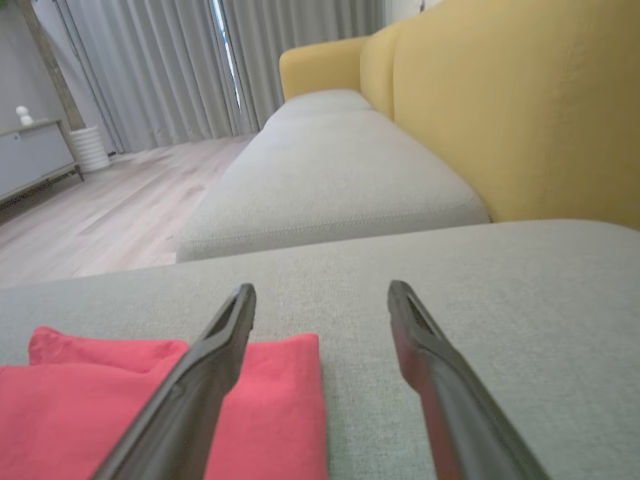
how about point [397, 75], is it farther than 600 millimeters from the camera Yes
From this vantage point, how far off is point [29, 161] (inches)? 85.3 inches from the camera.
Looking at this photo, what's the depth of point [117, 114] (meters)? It's roughly 3.417 meters from the lens.
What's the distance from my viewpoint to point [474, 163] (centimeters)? Around 64.4 centimeters.
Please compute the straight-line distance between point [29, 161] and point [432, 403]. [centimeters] roughly 292.4 centimeters
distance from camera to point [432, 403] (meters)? Roughly 0.070 meters from the viewpoint.
